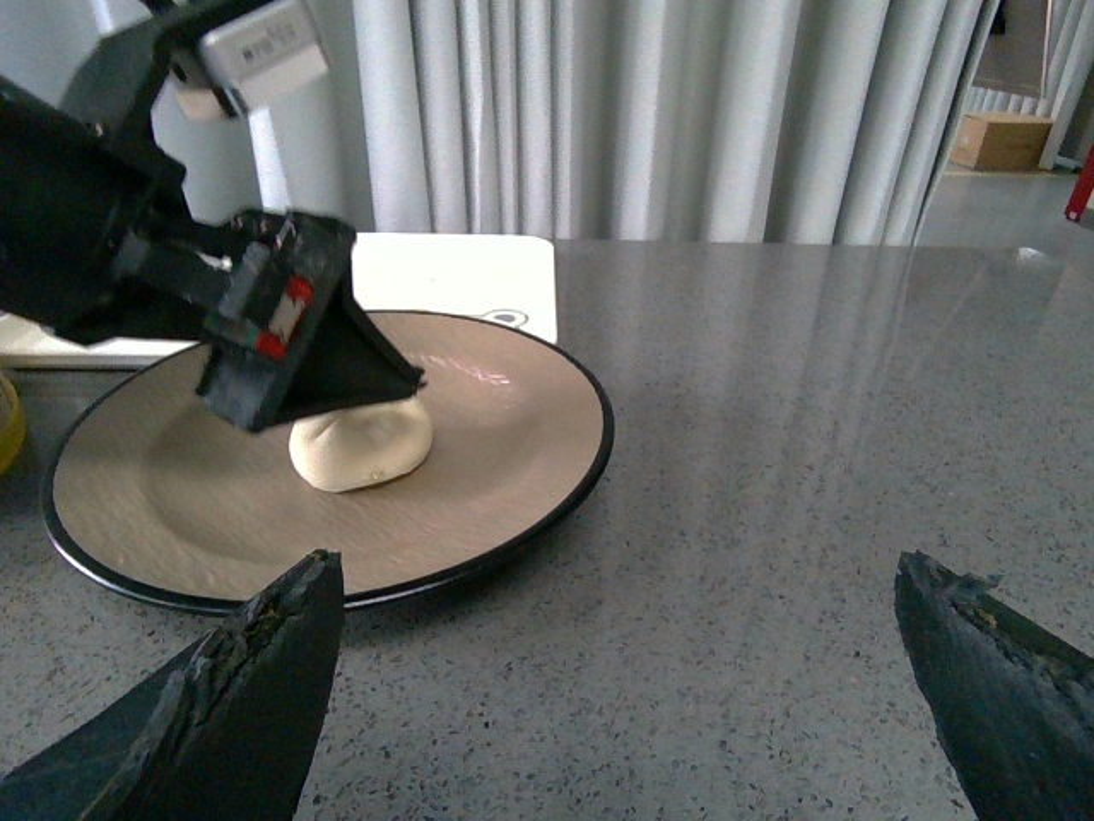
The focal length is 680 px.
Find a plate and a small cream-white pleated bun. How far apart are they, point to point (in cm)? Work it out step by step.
Plate: pixel (183, 512), depth ≈ 26.3 cm
Small cream-white pleated bun: pixel (366, 445), depth ≈ 27.5 cm
Difference in the image plane ≈ 7.3 cm
Depth difference = 27.5 − 26.3 = 1.2 cm
Distance = √(difference in the image plane² + depth difference²) = √(7.3² + 1.2²) = 7.4 cm
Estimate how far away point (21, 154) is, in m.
0.170
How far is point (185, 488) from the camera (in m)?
0.276
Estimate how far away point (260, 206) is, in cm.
72.9
